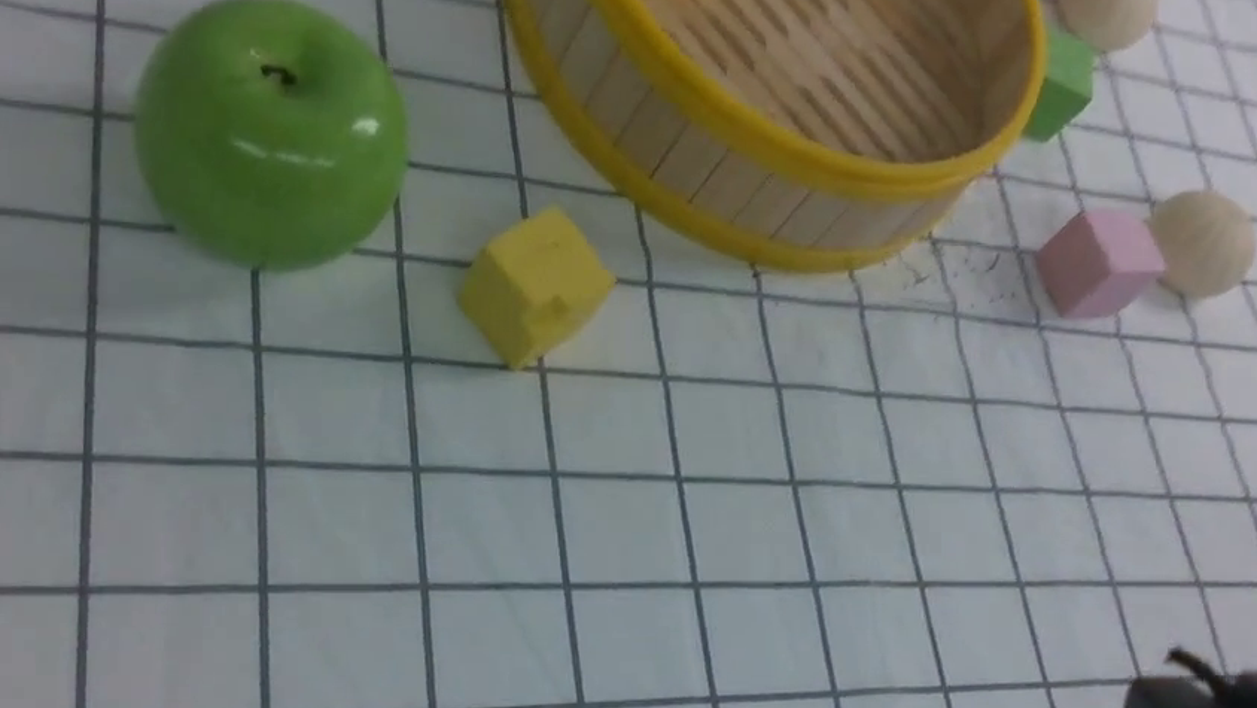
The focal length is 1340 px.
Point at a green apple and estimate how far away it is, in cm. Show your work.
Pixel: (271, 117)
Opposite edges: (136, 131), (405, 131)
Apparent size = 405 - 136 = 269 px
Real size ≈ 7.8 cm
Distance = focal length * real size / apparent size = 1340 * 7.8 / 269 = 38.9 cm
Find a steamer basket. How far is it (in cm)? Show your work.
Pixel: (794, 94)
Opposite edges: (533, 79), (1041, 79)
Apparent size = 1041 - 533 = 508 px
Real size ≈ 21.4 cm
Distance = focal length * real size / apparent size = 1340 * 21.4 / 508 = 56.4 cm
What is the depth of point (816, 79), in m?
0.555
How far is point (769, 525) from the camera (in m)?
0.499
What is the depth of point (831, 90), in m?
0.556
